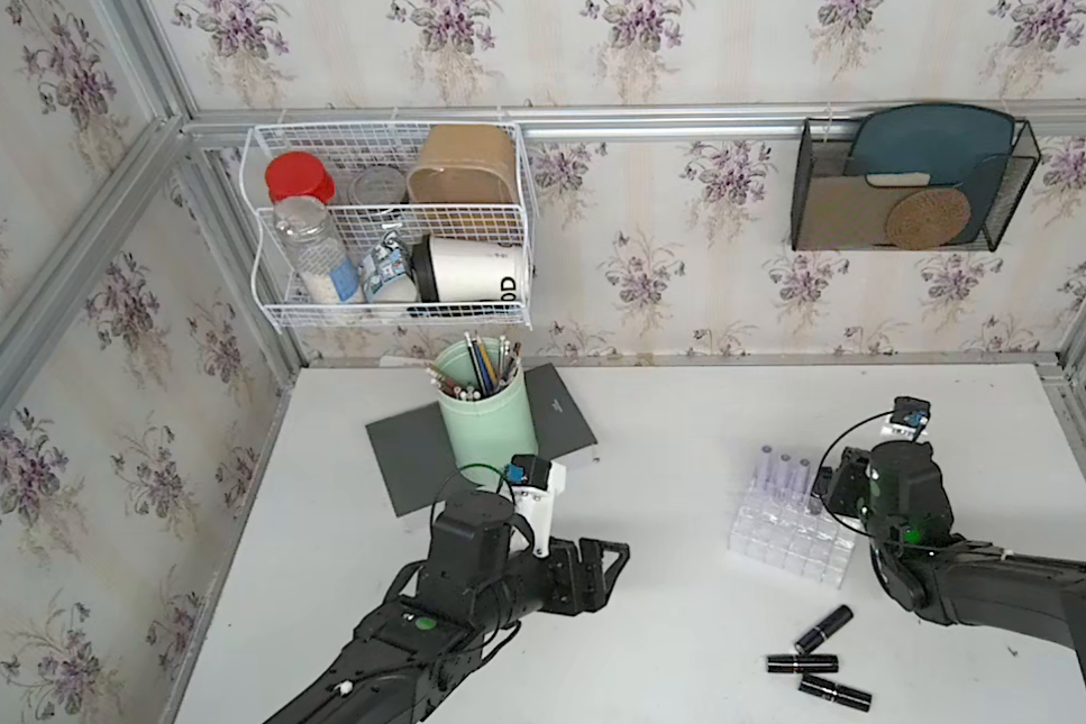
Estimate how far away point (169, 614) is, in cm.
96.4
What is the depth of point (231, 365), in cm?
111.0
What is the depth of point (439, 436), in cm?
100.1
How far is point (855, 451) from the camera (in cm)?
89.6
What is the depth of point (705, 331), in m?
1.24
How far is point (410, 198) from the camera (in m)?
0.93
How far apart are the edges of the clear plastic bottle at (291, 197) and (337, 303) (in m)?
0.12
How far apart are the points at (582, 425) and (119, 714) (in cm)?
60.8
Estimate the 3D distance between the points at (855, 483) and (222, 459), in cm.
81.9
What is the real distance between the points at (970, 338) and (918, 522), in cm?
60.5
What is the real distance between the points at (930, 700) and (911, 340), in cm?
57.4
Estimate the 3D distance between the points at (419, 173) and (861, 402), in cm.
68.3
